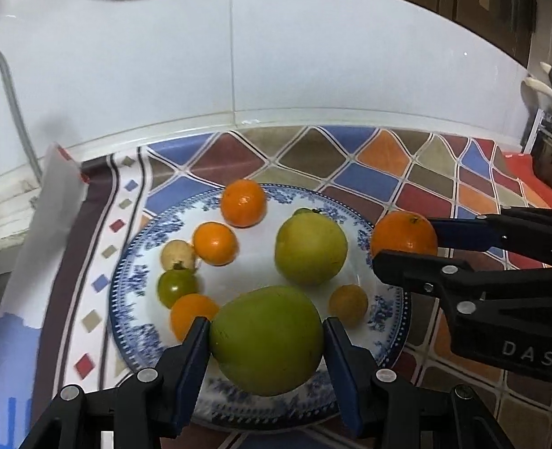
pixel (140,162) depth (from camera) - 29 centimetres
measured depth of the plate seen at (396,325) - 16 centimetres
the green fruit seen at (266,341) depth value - 9 centimetres
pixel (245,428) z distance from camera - 11 centimetres
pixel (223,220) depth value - 24 centimetres
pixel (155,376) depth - 7 centimetres
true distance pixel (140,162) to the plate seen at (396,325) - 31 centimetres
